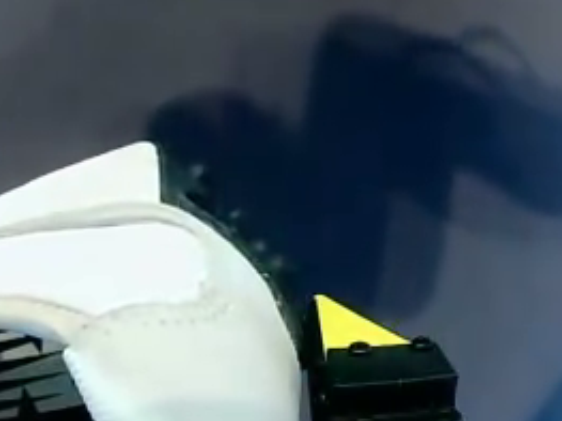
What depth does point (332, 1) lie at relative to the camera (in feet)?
0.817

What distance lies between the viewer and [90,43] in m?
0.216

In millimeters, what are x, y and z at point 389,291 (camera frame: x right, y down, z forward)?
(68, 52, 275)

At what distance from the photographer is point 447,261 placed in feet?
0.934

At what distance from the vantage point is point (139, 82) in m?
0.226

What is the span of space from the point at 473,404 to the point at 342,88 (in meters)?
0.257

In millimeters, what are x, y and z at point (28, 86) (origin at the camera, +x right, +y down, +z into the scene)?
(-138, -62, 210)

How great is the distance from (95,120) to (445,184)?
0.217 metres

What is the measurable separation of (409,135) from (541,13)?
17.3 centimetres

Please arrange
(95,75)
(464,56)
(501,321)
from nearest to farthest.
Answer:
1. (95,75)
2. (464,56)
3. (501,321)

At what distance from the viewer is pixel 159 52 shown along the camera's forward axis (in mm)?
227

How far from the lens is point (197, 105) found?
23.5 cm

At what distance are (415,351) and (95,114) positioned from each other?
19.9 cm

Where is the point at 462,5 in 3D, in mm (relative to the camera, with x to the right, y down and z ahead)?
(129, -140, 273)

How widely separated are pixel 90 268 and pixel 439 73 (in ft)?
0.840

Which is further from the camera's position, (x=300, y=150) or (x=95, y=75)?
(x=300, y=150)

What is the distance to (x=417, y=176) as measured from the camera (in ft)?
0.899

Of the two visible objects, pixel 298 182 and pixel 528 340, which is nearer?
pixel 298 182

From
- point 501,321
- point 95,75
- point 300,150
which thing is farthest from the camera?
point 501,321

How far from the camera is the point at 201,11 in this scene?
0.755 ft

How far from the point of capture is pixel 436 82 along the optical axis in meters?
0.272

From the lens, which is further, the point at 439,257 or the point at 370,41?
the point at 439,257

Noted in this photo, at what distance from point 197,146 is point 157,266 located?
159 mm
